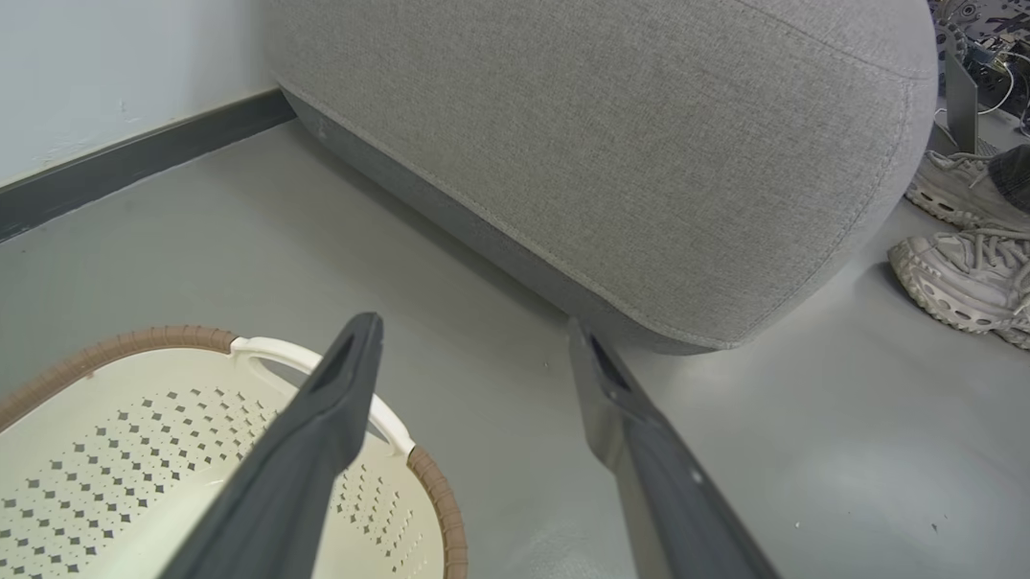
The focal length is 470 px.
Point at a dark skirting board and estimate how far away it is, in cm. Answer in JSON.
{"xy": [47, 199], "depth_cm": 44.1}
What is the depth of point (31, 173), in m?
0.426
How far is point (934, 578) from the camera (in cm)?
40.9
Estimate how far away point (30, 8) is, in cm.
35.1
